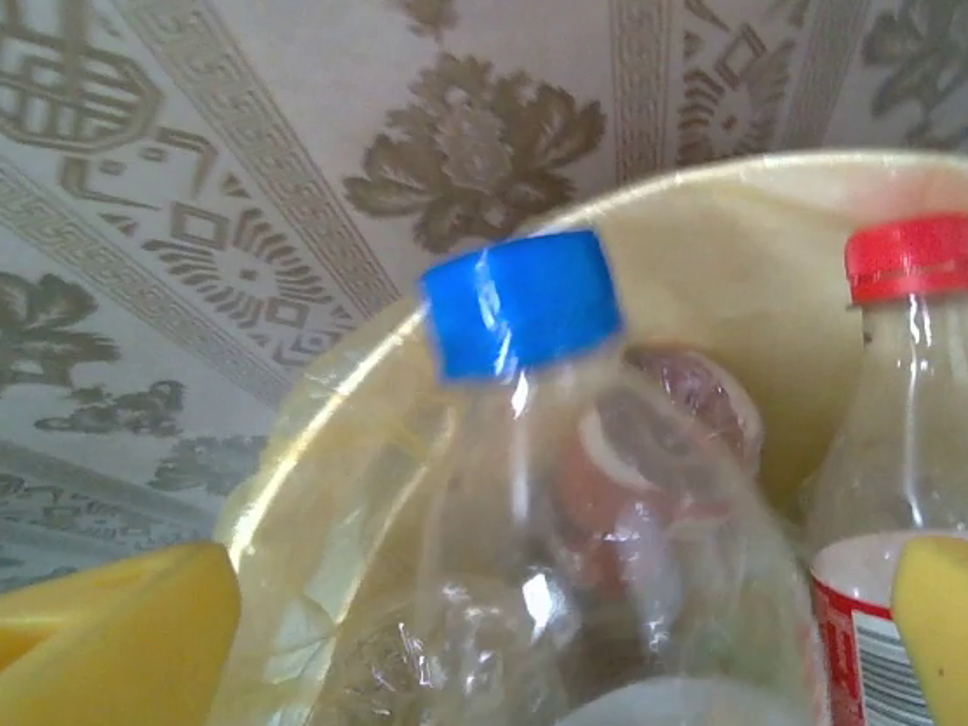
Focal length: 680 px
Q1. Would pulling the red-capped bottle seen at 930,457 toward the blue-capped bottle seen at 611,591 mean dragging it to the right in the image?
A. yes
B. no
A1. B. no

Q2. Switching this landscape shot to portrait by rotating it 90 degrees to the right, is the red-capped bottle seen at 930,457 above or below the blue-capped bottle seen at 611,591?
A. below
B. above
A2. A. below

